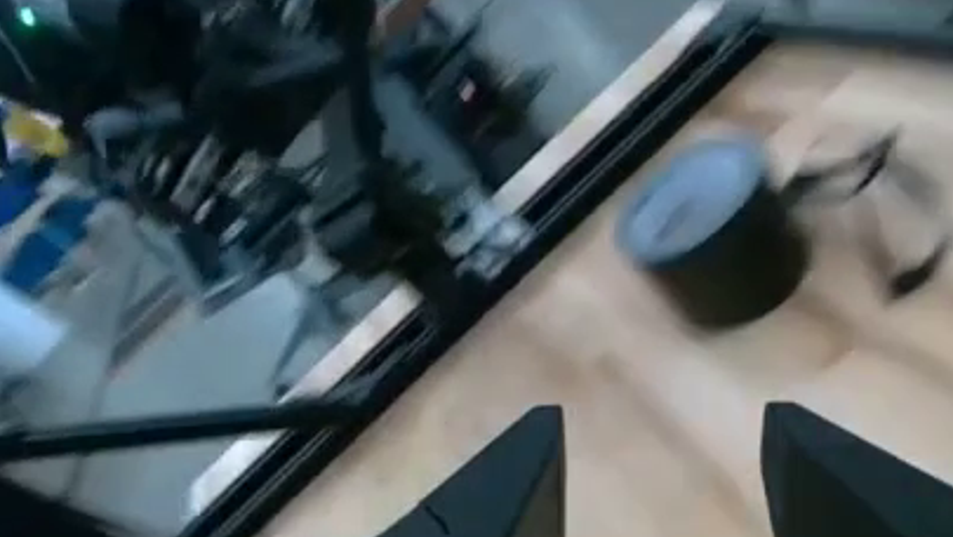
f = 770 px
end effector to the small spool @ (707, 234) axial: 32.2 centimeters
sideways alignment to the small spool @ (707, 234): 5.3 centimeters to the right
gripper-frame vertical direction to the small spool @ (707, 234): down
